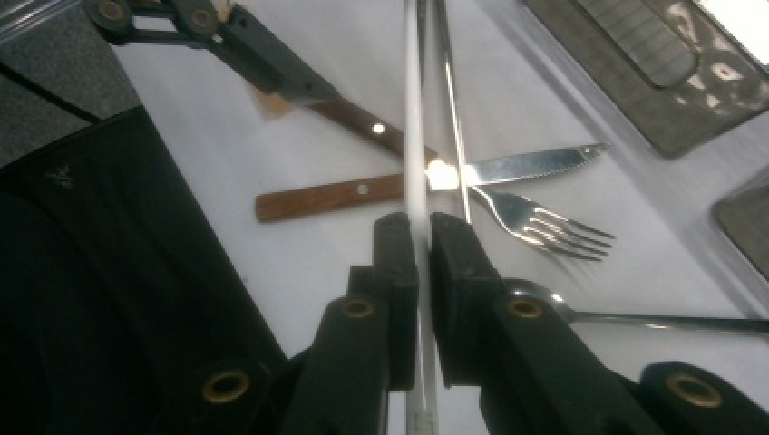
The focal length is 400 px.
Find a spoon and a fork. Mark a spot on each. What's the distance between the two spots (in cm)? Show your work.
Spoon: at (706, 325), depth ~ 21.0 cm
Fork: at (548, 231), depth ~ 22.3 cm
Gap across the image ~ 9.4 cm
Depth gap = 22.3 - 21.0 = 1.3 cm
Distance = sqrt(gap across the image**2 + depth gap**2) = sqrt(9.4**2 + 1.3**2) = 9.5 cm
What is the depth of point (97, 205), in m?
0.31
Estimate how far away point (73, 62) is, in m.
0.99
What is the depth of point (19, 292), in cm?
25.1
